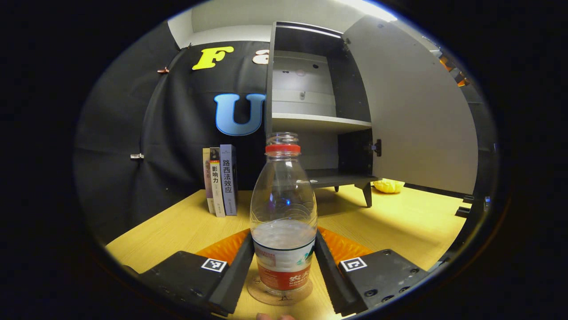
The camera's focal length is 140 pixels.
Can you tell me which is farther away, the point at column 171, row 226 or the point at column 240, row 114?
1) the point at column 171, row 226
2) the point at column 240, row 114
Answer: 2)
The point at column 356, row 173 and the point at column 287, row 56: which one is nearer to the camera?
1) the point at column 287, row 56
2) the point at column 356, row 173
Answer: 2)
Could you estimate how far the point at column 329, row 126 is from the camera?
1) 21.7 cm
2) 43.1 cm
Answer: 2)
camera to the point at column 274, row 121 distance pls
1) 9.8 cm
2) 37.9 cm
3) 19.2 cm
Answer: 2)
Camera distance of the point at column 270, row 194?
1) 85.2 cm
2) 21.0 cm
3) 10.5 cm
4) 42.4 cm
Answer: 3)
